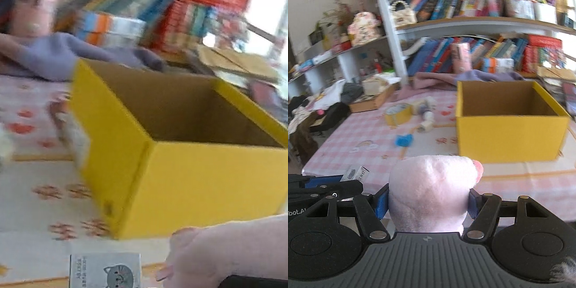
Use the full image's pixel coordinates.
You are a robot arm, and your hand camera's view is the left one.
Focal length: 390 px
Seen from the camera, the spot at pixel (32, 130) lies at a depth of 21.2 inches.
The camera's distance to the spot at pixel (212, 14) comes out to 37.5 inches.
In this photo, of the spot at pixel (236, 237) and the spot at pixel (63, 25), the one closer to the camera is the spot at pixel (236, 237).
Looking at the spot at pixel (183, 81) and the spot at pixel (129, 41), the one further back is the spot at pixel (129, 41).
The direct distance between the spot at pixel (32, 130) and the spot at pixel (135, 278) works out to 16.9 inches.
